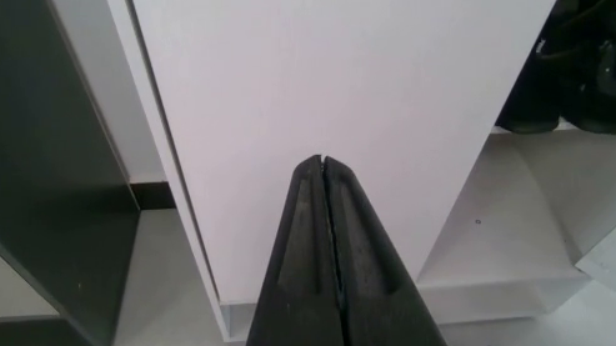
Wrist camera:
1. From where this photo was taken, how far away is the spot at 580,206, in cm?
50.0 cm
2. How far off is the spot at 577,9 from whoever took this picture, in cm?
40.5 cm
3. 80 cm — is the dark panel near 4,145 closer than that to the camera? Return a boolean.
true
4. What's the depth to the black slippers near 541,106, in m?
0.386 m
